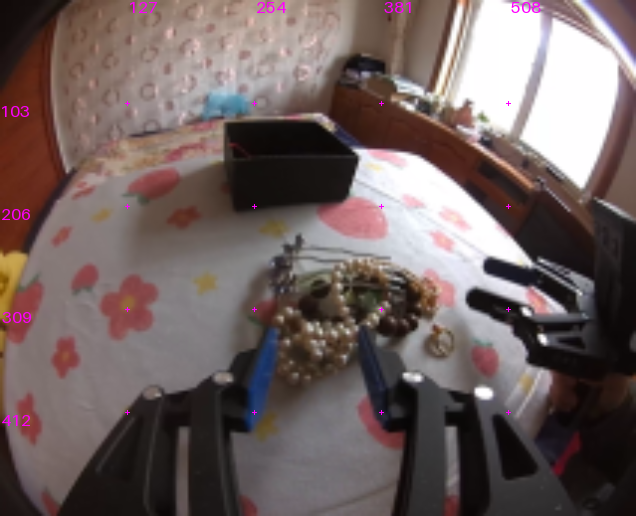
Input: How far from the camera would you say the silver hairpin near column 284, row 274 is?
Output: 164 millimetres
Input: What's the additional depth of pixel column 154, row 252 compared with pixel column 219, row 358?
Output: 41 millimetres
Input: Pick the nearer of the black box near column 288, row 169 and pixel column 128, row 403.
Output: pixel column 128, row 403
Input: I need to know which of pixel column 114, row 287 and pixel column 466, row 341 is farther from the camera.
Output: pixel column 466, row 341
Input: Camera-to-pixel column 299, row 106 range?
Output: 1790 millimetres
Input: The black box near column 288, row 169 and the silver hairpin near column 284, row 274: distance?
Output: 105 millimetres
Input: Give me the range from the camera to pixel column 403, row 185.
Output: 330 millimetres
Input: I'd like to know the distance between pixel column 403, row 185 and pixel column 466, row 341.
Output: 243 millimetres
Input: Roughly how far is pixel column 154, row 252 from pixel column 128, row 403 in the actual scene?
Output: 126 millimetres
